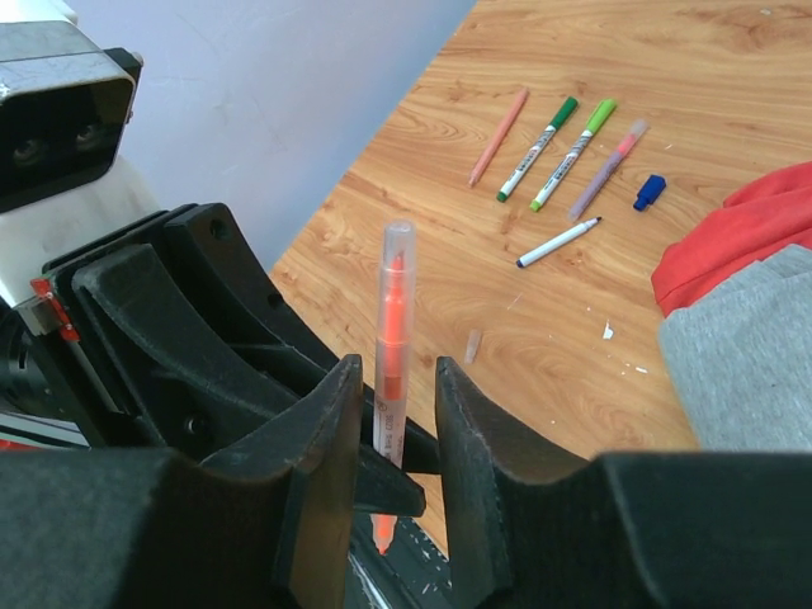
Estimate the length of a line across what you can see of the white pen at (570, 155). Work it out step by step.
Real span ≈ 14.1 cm
Edge pixels: (532, 207), (612, 99)
Span in the image = √((612 − 532)² + (207 − 99)²) = 134 px
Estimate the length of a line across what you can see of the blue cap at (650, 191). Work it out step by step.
Real span ≈ 3.6 cm
Edge pixels: (636, 210), (662, 176)
Span in the image = √((662 − 636)² + (210 − 176)²) = 43 px
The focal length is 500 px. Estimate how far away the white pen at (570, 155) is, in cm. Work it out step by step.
Depth = focal length × real span ÷ span in the image = 500 × 14.1 ÷ 134 = 52.6 cm
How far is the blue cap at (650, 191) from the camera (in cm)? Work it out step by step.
Depth = focal length × real span ÷ span in the image = 500 × 3.6 ÷ 43 = 41.9 cm
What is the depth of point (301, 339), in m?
0.172
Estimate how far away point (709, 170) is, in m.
0.419
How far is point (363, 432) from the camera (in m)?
0.162
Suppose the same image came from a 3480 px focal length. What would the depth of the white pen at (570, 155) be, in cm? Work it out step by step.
Depth = focal length × real span ÷ span in the image = 3480 × 14.1 ÷ 134 = 366.2 cm
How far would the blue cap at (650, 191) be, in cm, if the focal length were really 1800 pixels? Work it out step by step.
Depth = focal length × real span ÷ span in the image = 1800 × 3.6 ÷ 43 = 150.7 cm
